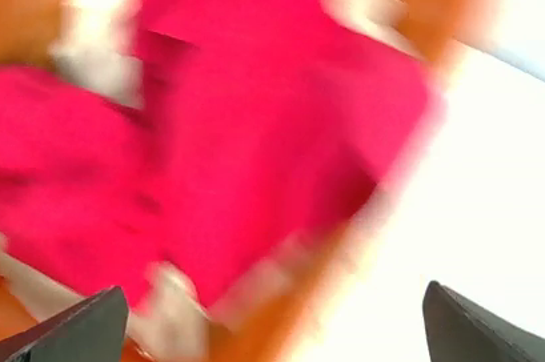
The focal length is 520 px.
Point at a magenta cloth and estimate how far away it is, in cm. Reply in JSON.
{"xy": [277, 115], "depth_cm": 33.0}
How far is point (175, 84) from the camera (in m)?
0.361
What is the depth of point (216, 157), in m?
0.333
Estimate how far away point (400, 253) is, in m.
0.475
